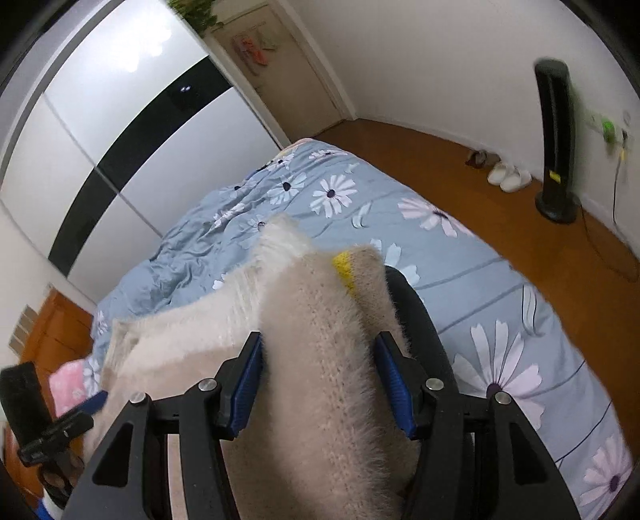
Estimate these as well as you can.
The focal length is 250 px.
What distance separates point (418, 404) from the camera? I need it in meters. 0.065
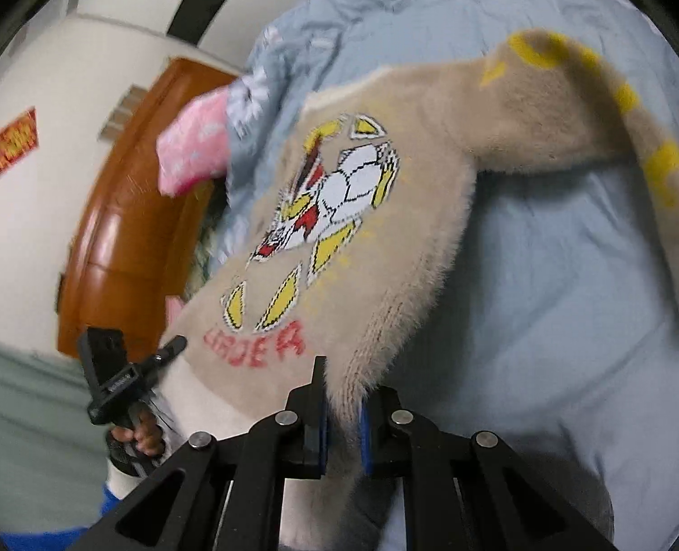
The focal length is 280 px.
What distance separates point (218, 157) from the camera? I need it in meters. 0.672
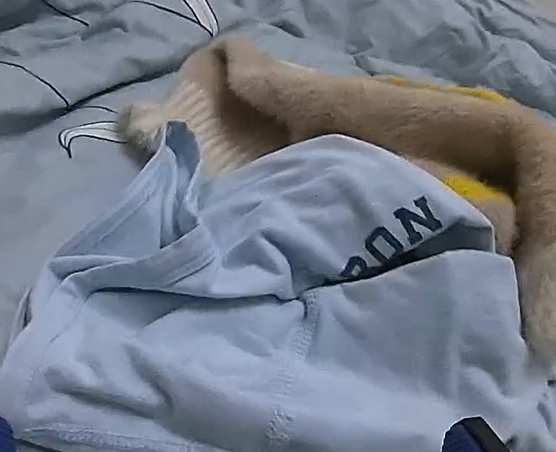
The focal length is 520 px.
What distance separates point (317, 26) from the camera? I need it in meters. 0.533
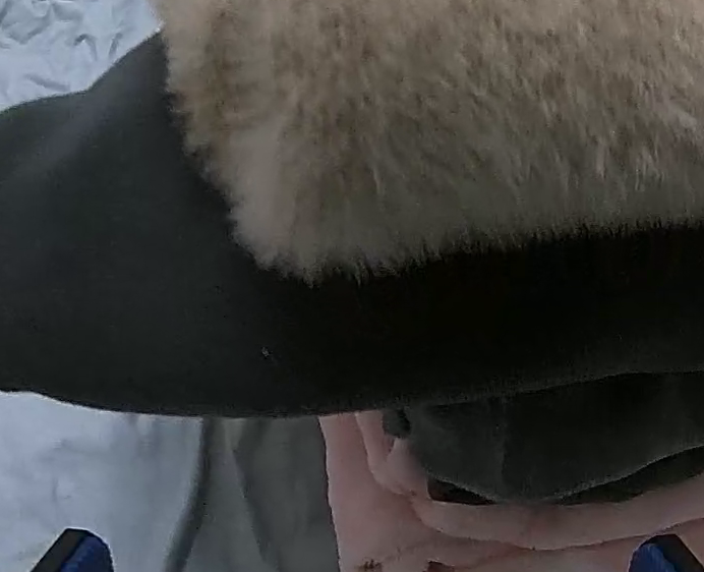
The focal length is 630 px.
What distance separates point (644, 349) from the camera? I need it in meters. 0.123
